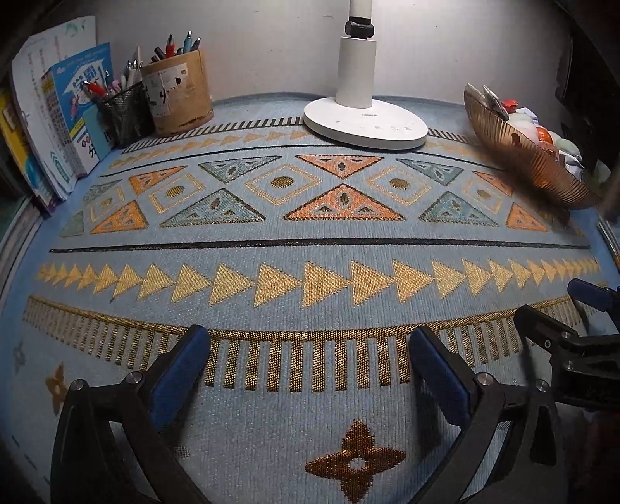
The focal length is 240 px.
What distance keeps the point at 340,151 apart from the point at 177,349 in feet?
0.717

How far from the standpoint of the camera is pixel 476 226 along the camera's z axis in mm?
161

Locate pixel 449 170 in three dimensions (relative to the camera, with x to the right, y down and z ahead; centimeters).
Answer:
(15.2, -9.4, 20.9)

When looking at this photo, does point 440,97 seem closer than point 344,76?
No

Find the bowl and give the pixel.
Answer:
(522, 155)

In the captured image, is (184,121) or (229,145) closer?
(229,145)

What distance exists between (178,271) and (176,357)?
2.93 inches

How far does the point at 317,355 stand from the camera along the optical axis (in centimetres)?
10.9

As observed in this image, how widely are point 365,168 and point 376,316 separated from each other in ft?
0.460

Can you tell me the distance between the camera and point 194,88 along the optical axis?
236mm

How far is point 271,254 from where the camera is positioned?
0.145 metres

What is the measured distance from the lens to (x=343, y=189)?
18.3 centimetres

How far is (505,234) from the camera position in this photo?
15.7cm

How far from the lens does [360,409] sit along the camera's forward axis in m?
0.092

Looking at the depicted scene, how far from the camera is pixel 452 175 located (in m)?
0.205

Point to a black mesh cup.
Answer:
[126, 111]

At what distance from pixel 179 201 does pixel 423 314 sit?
0.665 feet

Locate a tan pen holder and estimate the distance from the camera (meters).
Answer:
[178, 93], 0.226 meters

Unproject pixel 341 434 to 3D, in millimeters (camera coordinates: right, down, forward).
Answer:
(15, 79, 85)

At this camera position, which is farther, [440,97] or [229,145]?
[440,97]
